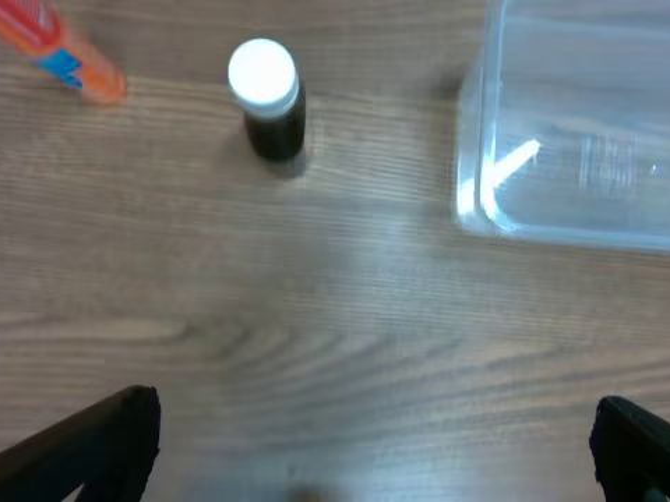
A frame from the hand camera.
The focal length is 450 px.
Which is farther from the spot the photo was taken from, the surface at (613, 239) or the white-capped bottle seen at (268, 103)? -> Probably the surface at (613, 239).
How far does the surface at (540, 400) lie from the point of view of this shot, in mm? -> It's roughly 301 mm from the lens.
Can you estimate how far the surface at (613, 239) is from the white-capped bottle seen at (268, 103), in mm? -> Estimated: 254 mm.
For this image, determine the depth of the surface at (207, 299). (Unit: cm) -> About 30.7 cm.
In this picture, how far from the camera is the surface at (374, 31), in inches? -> The depth is 12.2 in.
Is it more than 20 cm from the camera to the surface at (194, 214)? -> yes
